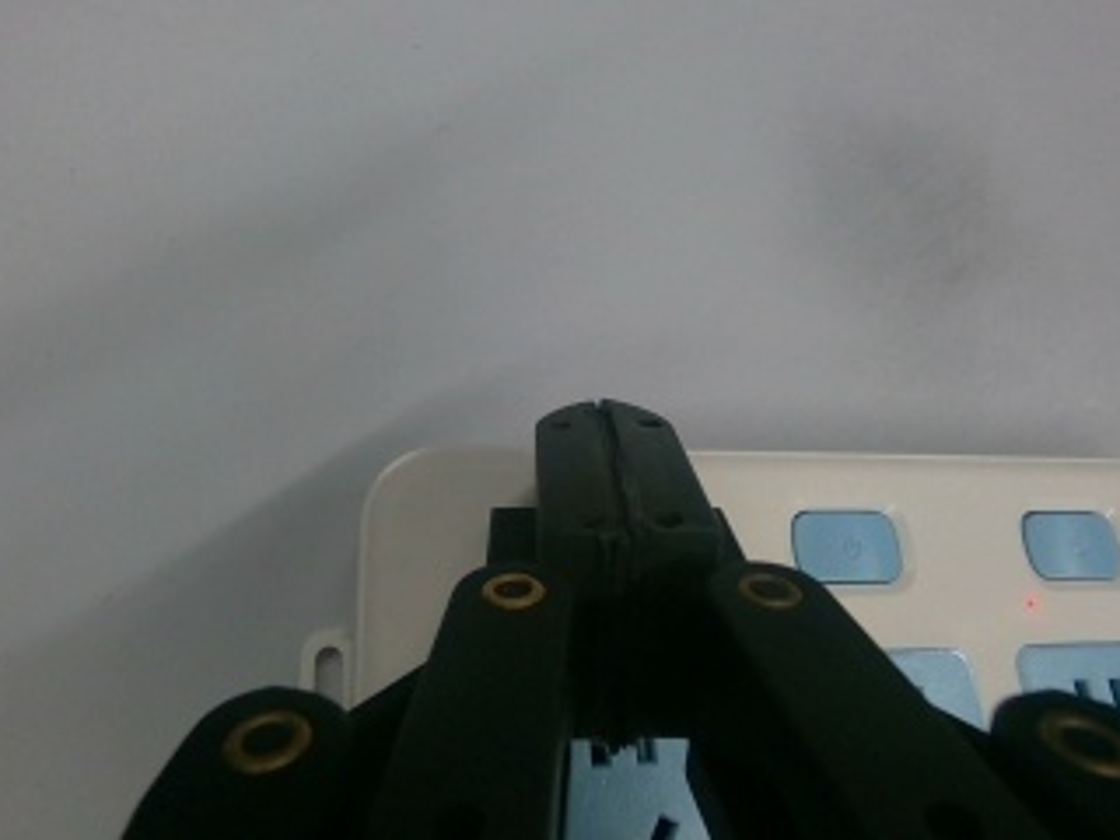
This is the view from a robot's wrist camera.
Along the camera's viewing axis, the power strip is five inches out.
